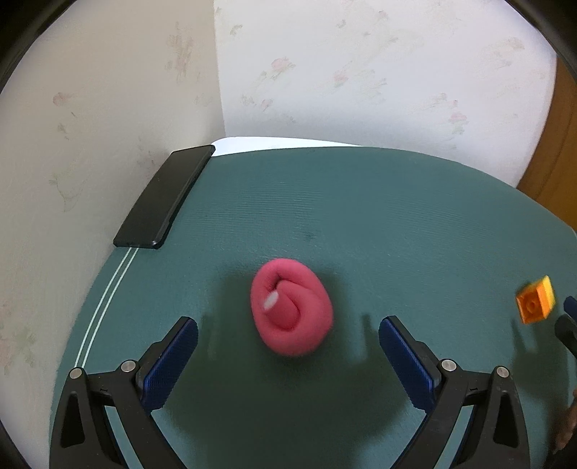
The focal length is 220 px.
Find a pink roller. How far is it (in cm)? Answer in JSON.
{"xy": [291, 306], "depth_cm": 11.1}
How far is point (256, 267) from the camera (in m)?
0.162
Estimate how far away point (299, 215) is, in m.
0.181
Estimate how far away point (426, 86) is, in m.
0.286
